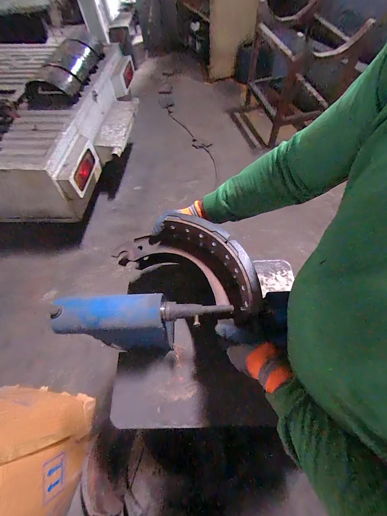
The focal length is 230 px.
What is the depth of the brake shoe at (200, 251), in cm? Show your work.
Edges: (116, 248), (260, 309)
True size parallel to the image plane ~ 34.9 cm
Size in the image = sqrt((260 - 116)**2 + (309 - 248)**2) = 156 px
Depth = focal length * true size / size in the image = 230 * 34.9 / 156 = 51.5 cm
